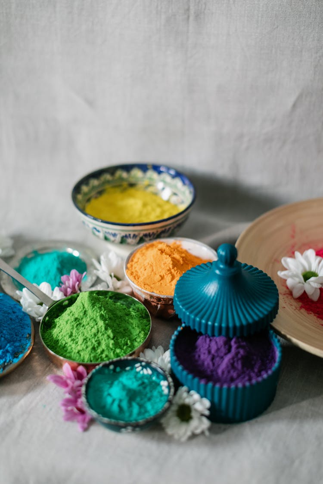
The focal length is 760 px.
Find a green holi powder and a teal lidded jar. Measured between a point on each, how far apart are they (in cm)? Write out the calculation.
Green holi powder: at (96, 326), depth ≈ 68.2 cm
Teal lidded jar: at (228, 337), depth ≈ 64.1 cm
Difference across the image ≈ 11.5 cm
Depth difference = 68.2 - 64.1 = 4.1 cm
Straight-line distance = sqrt(difference across the image^2 + depth difference^2) = sqrt(11.5^2 + 4.1^2) = 12.2 cm
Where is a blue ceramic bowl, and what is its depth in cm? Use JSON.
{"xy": [140, 177], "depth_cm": 92.6}
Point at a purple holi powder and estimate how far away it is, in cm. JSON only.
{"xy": [225, 356], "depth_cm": 63.3}
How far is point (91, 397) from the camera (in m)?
0.633
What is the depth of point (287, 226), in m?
0.821
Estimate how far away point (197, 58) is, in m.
0.848
